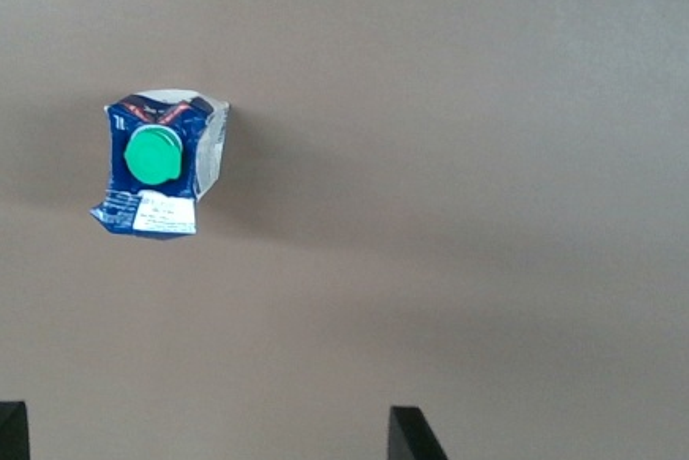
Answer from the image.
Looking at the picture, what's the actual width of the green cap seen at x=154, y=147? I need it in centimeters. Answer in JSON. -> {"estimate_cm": 3.4}
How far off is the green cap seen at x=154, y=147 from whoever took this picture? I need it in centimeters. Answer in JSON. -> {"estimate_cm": 36.2}
